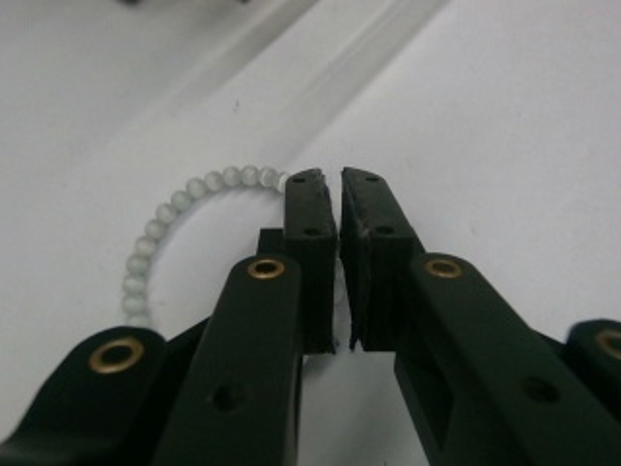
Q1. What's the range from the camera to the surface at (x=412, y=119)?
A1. about 133 mm

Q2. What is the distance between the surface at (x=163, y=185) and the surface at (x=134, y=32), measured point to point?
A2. about 74 mm

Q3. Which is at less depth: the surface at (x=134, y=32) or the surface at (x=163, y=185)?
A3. the surface at (x=163, y=185)

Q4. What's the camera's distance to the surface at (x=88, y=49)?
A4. about 161 mm

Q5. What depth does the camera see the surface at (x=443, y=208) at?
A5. about 120 mm

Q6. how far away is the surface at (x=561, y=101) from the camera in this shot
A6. about 131 mm

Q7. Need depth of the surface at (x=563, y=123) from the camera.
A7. about 128 mm

